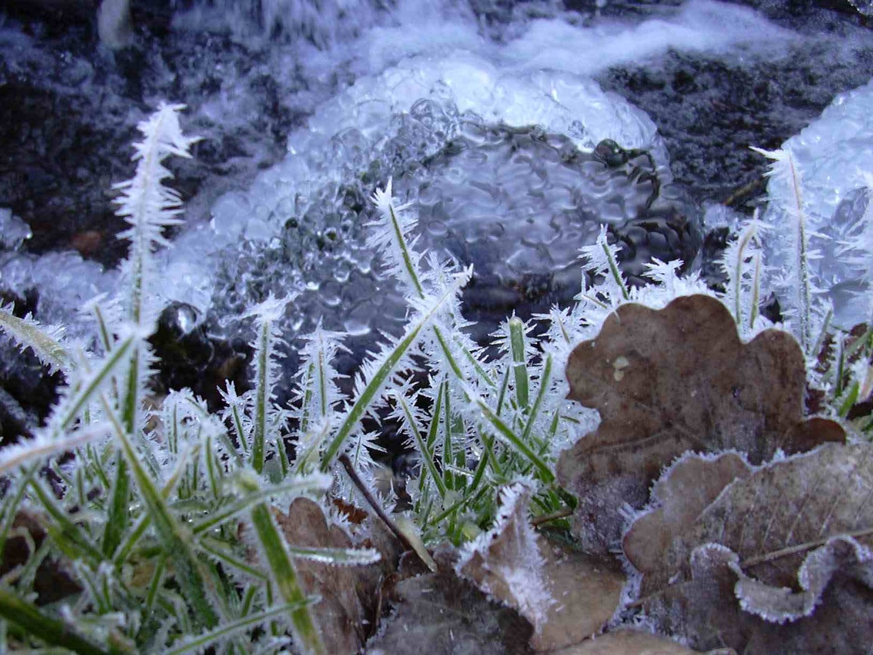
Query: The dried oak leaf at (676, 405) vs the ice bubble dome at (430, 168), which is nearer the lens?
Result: dried oak leaf
